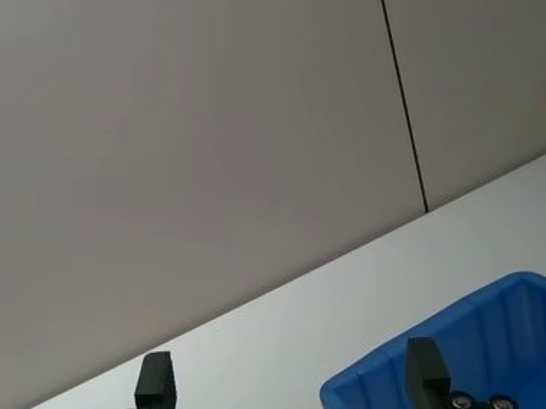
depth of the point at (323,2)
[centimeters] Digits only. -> 56.8
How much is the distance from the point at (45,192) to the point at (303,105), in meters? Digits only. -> 0.265
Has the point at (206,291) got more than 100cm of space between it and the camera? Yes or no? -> no
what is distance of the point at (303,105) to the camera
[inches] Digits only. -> 23.0
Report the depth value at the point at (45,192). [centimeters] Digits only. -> 49.5
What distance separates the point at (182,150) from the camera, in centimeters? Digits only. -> 54.1
